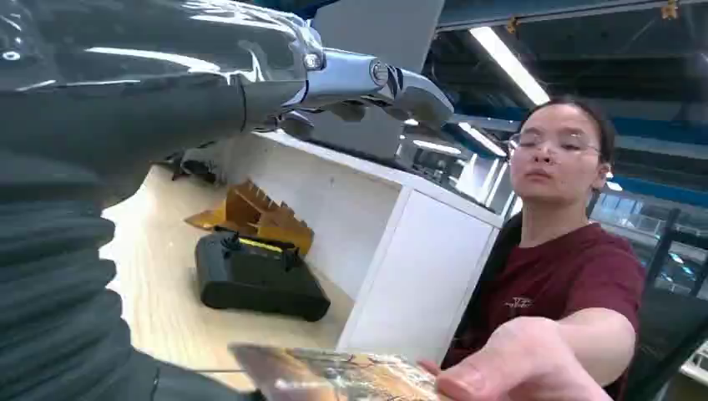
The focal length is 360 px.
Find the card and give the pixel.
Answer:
(334, 377)

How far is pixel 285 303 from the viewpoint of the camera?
496 mm
